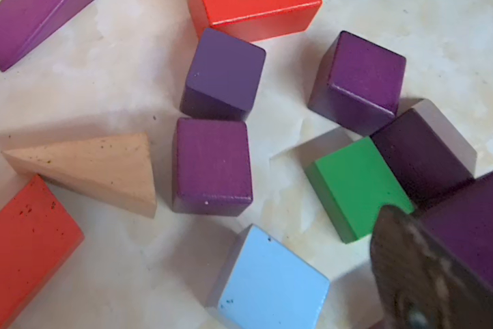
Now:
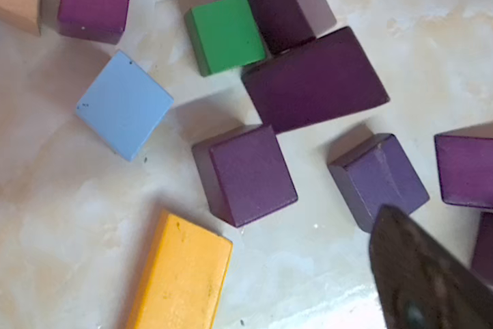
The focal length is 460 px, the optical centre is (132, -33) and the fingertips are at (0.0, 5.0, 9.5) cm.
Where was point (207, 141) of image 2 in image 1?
[373, 328]
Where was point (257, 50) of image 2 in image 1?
[402, 202]
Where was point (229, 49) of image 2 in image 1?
[369, 205]
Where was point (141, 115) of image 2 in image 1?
[297, 308]
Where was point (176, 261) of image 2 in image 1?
out of view
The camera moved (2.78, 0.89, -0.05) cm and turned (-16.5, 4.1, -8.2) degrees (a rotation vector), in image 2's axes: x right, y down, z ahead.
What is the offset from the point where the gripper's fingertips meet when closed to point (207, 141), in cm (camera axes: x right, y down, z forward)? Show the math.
Same point in image 1: (373, 328)
Lens distortion: small, but non-square pixels can throw off triangulation
Depth ≈ 20.2 cm
Right of the camera ≈ 3.3 cm
Down from the camera ≈ 7.2 cm
From the fingertips = (right, down, depth) − fingertips = (3.3, 7.2, 20.2) − (0.0, 5.0, 9.5) = (3.3, 2.2, 10.7) cm
Between the fingers? no
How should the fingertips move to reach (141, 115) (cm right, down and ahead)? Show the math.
Same point in image 1: (297, 308)
Lens distortion: small, but non-square pixels can throw off triangulation
Depth ≈ 18.4 cm
Right of the camera ≈ 0.3 cm
Down from the camera ≈ 5.6 cm
From the fingertips = (right, down, depth) − fingertips = (0.3, 5.6, 18.4) − (0.0, 5.0, 9.5) = (0.3, 0.6, 8.9) cm
Between the fingers? no
